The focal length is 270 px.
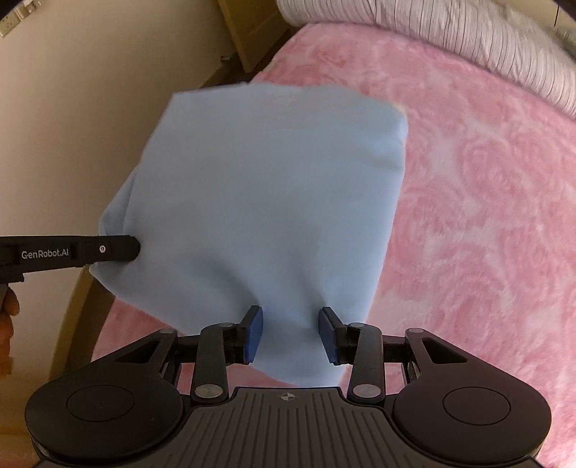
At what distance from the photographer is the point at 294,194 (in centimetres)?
18.8

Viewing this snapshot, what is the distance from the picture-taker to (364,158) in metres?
0.201

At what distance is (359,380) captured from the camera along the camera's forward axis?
0.063 meters

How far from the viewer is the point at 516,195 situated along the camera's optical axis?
9.54 inches

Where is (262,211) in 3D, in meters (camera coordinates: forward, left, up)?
(0.186, 0.018, 0.027)

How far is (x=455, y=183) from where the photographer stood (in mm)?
265

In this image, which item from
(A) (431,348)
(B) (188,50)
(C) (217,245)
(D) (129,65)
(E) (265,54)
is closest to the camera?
(A) (431,348)

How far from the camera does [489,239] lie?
233 mm

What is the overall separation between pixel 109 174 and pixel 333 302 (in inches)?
43.24

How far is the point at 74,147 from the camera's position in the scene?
681 mm

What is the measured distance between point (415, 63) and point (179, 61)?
1.077 m

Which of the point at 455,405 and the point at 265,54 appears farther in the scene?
the point at 265,54

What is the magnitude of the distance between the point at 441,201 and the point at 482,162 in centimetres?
10.3

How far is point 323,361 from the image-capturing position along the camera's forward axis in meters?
0.143

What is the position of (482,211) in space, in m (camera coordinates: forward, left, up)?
(0.246, -0.219, 0.044)

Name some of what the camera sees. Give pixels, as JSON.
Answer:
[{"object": "beige wall", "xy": [72, 126]}]

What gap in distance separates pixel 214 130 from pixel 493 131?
0.378 metres

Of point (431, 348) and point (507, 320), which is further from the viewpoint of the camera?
point (507, 320)
